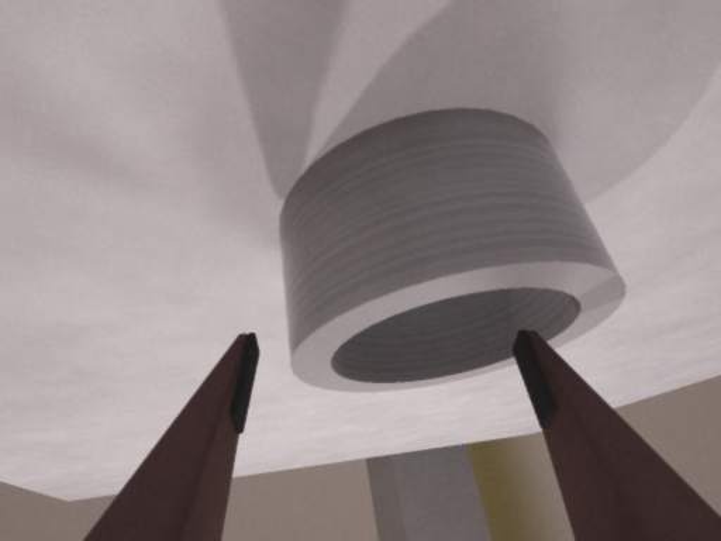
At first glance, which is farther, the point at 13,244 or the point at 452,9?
the point at 13,244

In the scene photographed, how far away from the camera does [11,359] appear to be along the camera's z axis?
0.20 meters

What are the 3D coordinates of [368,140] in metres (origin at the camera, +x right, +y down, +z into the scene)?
(0.002, -0.034, 0.111)

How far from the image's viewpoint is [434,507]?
253.7cm

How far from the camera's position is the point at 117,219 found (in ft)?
0.42

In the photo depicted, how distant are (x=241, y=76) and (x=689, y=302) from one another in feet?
1.09

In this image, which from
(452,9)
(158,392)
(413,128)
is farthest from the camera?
(158,392)

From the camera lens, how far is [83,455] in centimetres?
40.8

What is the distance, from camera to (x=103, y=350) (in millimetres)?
207

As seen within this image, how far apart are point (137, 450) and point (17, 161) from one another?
40.8 cm

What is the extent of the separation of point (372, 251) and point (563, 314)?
7.6 centimetres

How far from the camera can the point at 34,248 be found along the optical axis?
0.437 ft

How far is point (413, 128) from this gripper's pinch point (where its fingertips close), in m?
0.06

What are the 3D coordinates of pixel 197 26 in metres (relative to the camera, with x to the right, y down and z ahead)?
(-0.032, -0.048, 0.083)

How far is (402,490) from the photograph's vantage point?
99.53 inches

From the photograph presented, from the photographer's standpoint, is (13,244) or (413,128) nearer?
(413,128)

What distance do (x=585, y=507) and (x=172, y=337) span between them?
0.597ft

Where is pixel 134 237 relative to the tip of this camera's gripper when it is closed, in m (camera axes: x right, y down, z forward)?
(-0.081, -0.032, 0.004)

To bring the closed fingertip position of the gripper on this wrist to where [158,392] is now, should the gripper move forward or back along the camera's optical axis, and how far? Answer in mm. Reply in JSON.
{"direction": "forward", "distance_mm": 146}

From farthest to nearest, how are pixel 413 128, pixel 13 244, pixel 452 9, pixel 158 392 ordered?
pixel 158 392, pixel 13 244, pixel 413 128, pixel 452 9

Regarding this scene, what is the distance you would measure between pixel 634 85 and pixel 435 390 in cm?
34.4

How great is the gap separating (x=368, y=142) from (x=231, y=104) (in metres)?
0.04

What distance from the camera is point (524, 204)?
0.321 feet

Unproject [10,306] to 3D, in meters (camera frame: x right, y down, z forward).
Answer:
(-0.132, 0.013, 0.160)

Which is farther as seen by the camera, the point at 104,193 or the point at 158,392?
the point at 158,392

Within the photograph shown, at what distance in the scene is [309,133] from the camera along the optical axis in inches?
4.37
